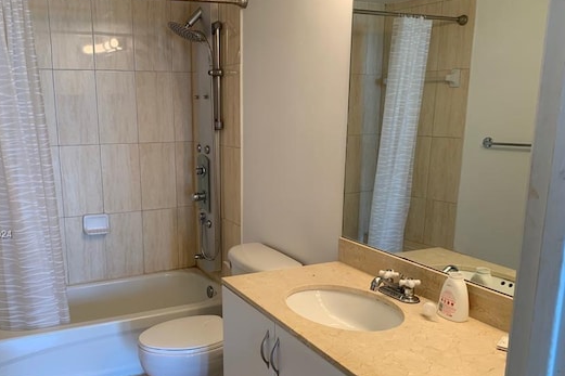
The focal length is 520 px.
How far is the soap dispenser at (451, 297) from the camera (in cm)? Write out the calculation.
Edges: (454, 271), (454, 322)
True span ≈ 15.1 cm
Span in the image = 322 - 271 = 51 px
Distance from the camera = focal length × true span / span in the image = 520 × 15.1 / 51 = 154.0 cm
